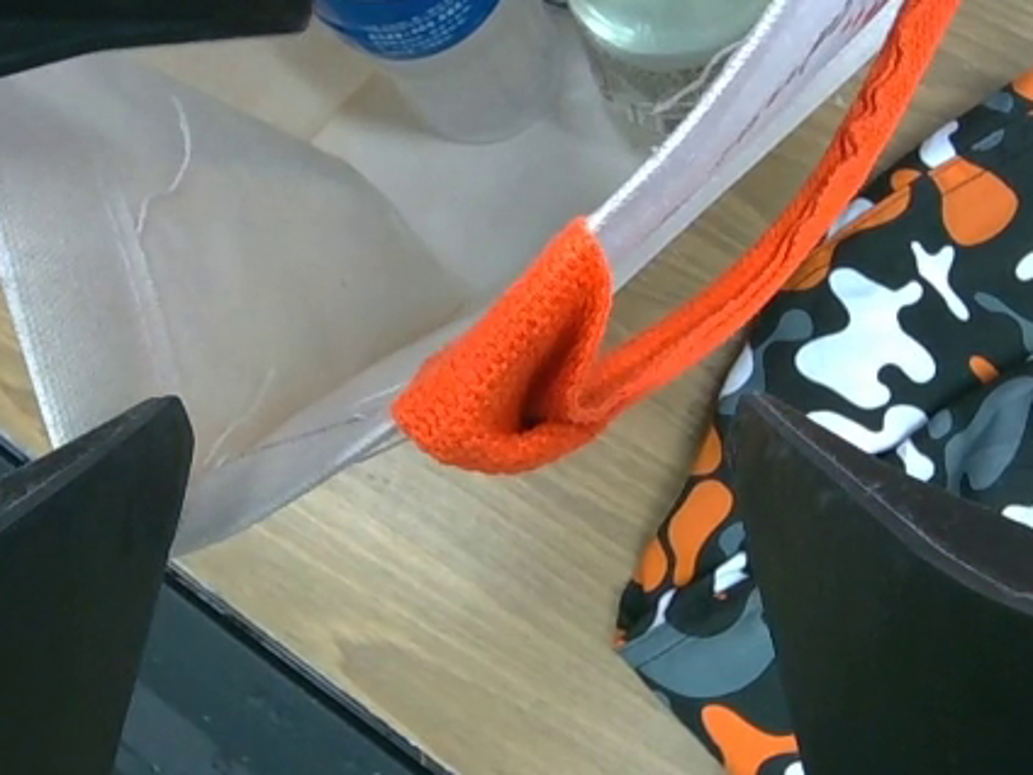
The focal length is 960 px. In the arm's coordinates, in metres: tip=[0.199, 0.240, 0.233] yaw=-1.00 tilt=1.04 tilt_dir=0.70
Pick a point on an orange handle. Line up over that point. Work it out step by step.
Orange handle: at (512, 374)
Where the gripper would land: (454, 419)
Gap right in the image ≈ 0.012 m
Gap up in the image ≈ 0.005 m
Image right, in the arm's axes = (cos(yaw), sin(yaw)) = (cos(-1.00), sin(-1.00)) = (0.540, -0.841)
Image up, in the arm's axes = (-sin(yaw), cos(yaw)) = (0.841, 0.540)
Move = gap right * image right + gap up * image up = 0.012 * (0.540, -0.841) + 0.005 * (0.841, 0.540) = (0.011, -0.007) m
Goal = tip + move = (0.199, 0.240) + (0.011, -0.007) = (0.210, 0.233) m
Length of the move = sqrt(0.011^2 + (-0.007)^2) = 0.013 m
Lined up before the move (within 0.02 m)? 0.013 < 0.02, so yes
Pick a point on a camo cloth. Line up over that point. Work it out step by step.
Camo cloth: at (978, 337)
Where the gripper would land: (454, 419)
Gap right in the image ≈ 0.129 m
Gap up in the image ≈ 0.030 m
Image right, in the arm's axes = (cos(yaw), sin(yaw)) = (cos(-1.00), sin(-1.00)) = (0.540, -0.841)
Image up, in the arm's axes = (-sin(yaw), cos(yaw)) = (0.841, 0.540)
Move = gap right * image right + gap up * image up = 0.129 * (0.540, -0.841) + 0.030 * (0.841, 0.540) = (0.095, -0.092) m
Goal = tip + move = (0.199, 0.240) + (0.095, -0.092) = (0.294, 0.148) m
Length of the move = sqrt(0.095^2 + (-0.092)^2) = 0.132 m
Lined up before the move (within 0.02 m)? 0.132 >= 0.02, so no
